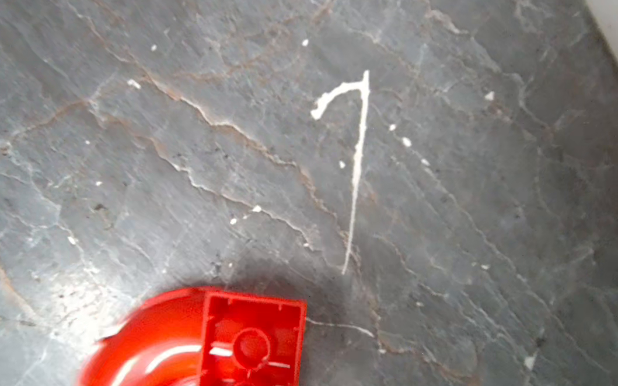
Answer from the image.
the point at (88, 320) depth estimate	14 cm
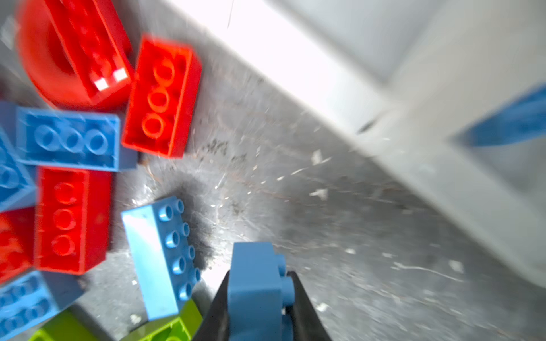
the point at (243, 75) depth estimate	14 cm
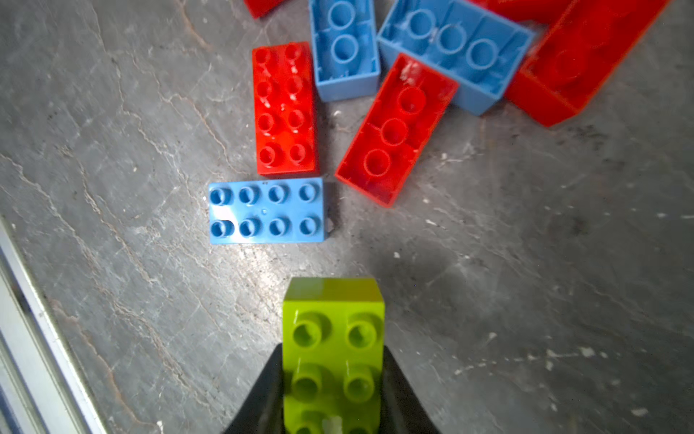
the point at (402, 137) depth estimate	12 cm
